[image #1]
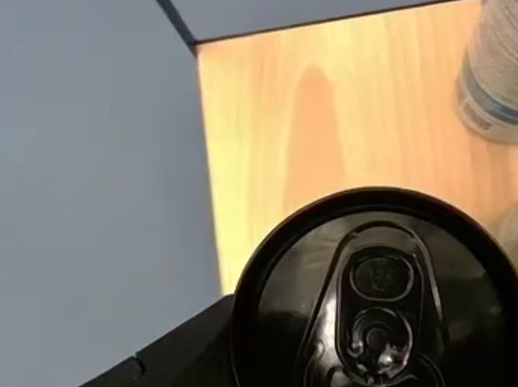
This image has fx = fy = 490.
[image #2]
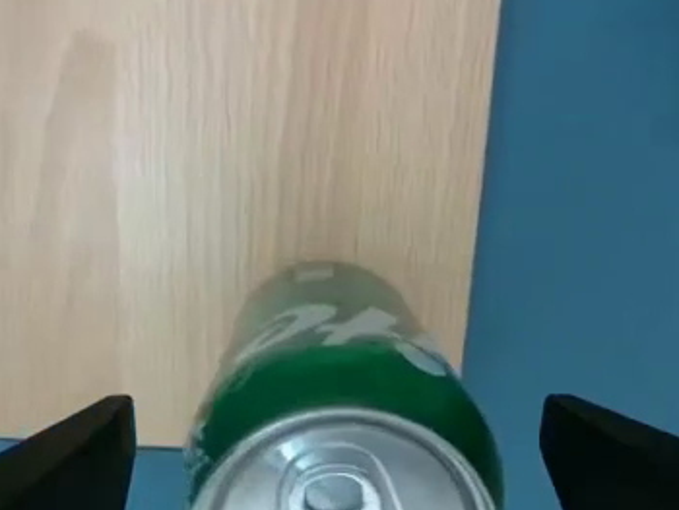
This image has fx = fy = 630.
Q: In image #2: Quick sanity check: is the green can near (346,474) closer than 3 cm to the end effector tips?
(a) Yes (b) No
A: a
